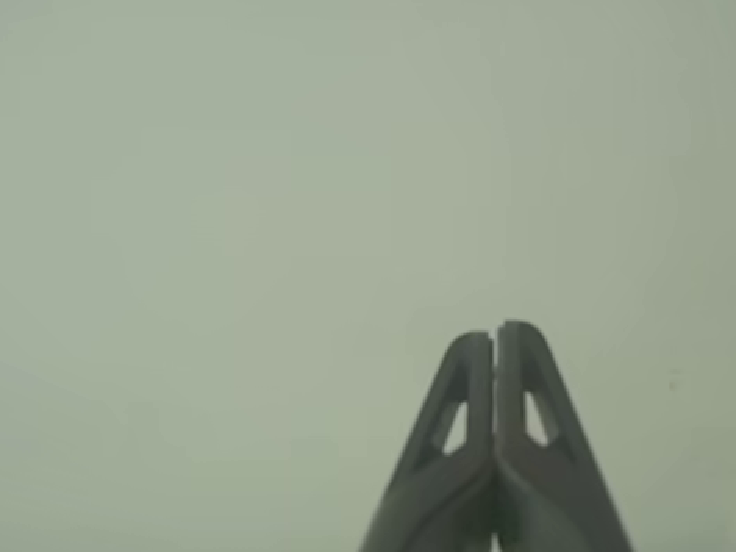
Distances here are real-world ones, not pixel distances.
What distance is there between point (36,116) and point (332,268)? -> About 239 mm
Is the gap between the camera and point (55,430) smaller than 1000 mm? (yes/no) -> Yes
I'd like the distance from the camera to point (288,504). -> About 791 mm
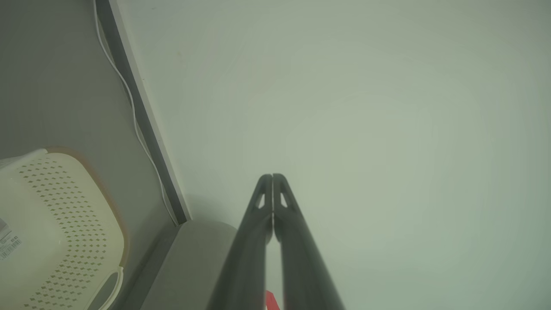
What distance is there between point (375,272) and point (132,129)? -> About 1210 mm
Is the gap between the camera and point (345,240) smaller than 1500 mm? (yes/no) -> Yes
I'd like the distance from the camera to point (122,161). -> About 637 mm
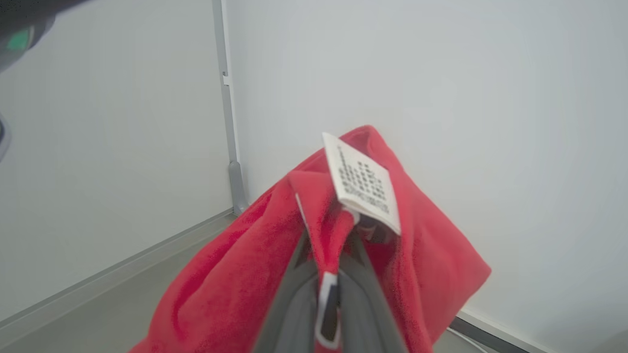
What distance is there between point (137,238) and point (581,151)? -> About 998 mm
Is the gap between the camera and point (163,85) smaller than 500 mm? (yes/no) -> No
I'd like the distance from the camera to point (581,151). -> About 433 mm
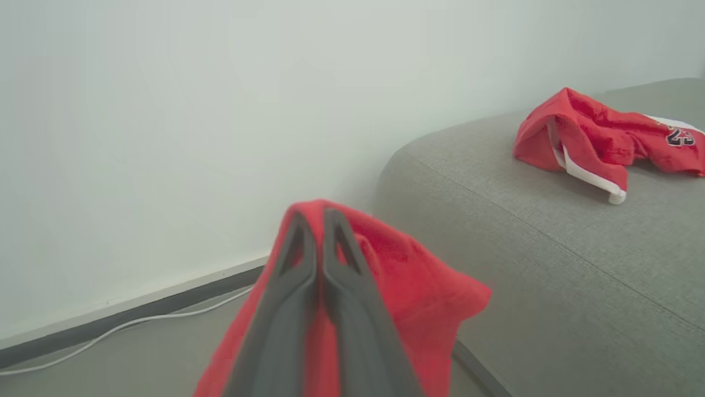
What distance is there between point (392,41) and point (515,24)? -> About 318 mm
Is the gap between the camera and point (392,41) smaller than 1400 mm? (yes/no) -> Yes
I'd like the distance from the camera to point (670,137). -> About 453 mm
